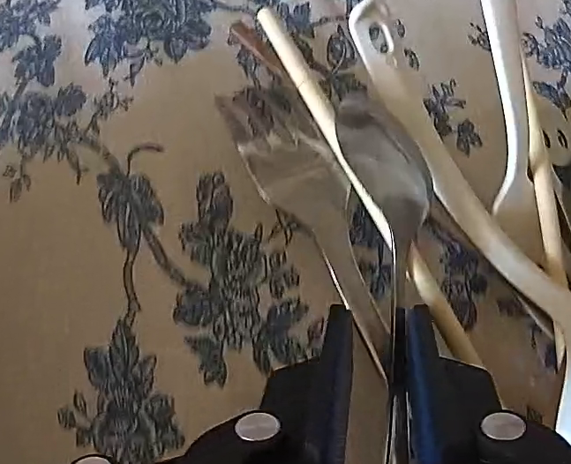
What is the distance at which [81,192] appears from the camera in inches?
5.95

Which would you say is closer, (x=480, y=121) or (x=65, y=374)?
(x=65, y=374)

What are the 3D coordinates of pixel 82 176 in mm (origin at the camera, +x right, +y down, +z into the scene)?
(-61, -15, 153)

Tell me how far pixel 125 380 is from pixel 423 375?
0.076 meters

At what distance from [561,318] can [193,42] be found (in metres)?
0.142

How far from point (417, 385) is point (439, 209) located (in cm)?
7.3

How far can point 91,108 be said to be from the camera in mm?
163

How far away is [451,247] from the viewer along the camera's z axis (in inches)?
5.90

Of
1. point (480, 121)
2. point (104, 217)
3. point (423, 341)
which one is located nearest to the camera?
point (423, 341)

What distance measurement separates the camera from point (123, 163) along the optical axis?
156 mm

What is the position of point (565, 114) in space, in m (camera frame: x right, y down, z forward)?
(0.100, -0.042, 0.173)

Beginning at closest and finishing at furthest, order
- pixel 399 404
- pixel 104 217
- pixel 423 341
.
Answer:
pixel 423 341 → pixel 399 404 → pixel 104 217

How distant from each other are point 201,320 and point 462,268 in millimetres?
73

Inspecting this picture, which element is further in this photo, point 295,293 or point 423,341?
point 295,293

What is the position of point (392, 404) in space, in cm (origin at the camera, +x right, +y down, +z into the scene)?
(2.5, 4.3, 12.9)

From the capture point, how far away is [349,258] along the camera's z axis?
14.7 centimetres

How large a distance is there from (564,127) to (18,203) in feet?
0.596

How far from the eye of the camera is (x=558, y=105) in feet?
0.572

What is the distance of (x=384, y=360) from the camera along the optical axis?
13.6 centimetres

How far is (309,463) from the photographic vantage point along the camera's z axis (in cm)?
7.6

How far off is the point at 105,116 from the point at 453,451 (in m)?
0.138

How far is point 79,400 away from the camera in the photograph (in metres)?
0.128

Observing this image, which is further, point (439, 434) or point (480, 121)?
point (480, 121)
